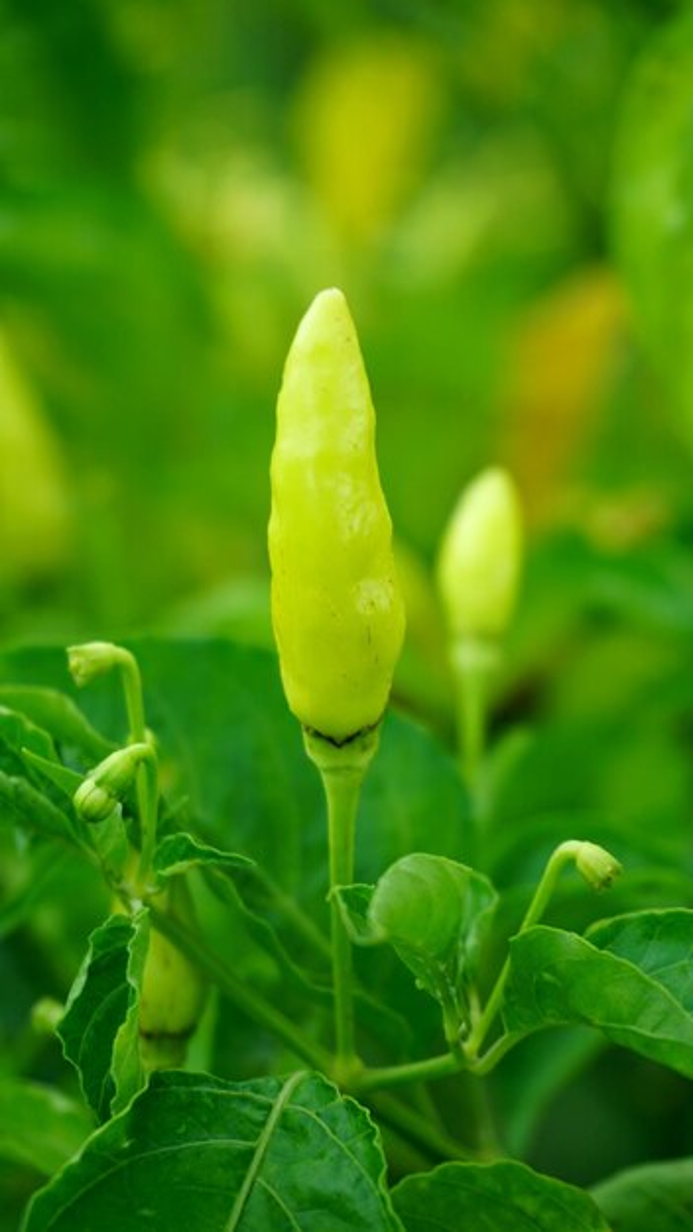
> Range to the green leaf at x=493, y=1201?
24 cm from the camera.
> Straight-line distance, the unripe pepper at x=329, y=534 to the chili pepper stem at x=339, y=835?
Close to 3 cm.
> Please tell me the depth of the chili pepper stem at x=339, y=835 as seen from the camera.
Around 25 cm.
> Depth comparison between the point at x=310, y=461 and the point at x=483, y=632: which is farther?
The more distant is the point at x=483, y=632.
> Say how far the green leaf at x=493, y=1201 is from the point at x=445, y=908.
About 3 cm apart.
> What's the depth to the unripe pepper at x=329, y=534?
The camera is 23 cm from the unripe pepper at x=329, y=534.
